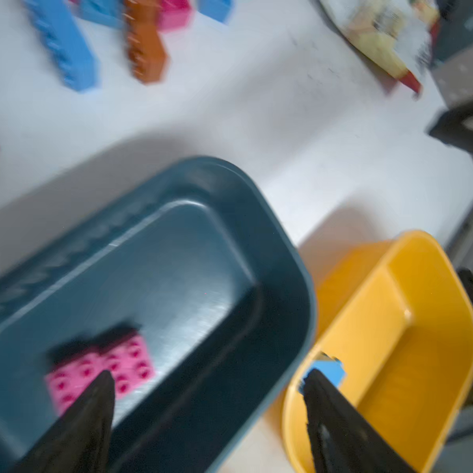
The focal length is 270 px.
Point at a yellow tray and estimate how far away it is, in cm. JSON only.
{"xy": [397, 321], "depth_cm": 32.9}
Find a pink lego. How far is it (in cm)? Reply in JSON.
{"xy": [127, 360], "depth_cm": 19.3}
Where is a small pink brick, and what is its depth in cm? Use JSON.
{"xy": [166, 25], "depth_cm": 24.3}
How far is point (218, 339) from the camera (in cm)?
24.2
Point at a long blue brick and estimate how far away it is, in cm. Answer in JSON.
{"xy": [50, 15], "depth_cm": 19.0}
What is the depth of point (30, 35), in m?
0.212
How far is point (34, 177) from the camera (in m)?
0.204
